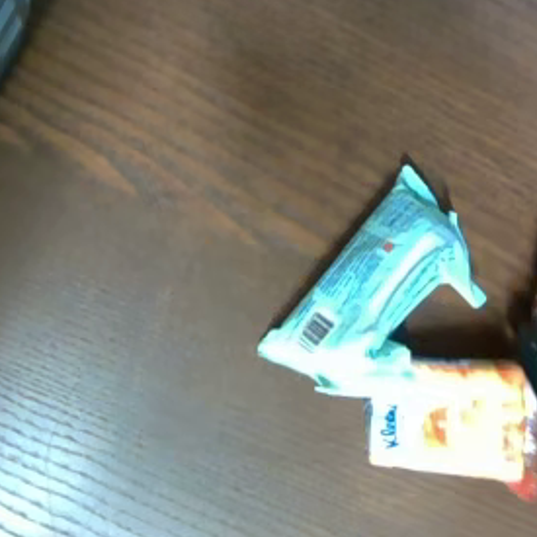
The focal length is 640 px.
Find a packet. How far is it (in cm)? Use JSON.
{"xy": [405, 256], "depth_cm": 31.5}
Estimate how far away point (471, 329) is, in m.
0.36
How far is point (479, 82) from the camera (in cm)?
37.6
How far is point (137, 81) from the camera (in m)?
0.35
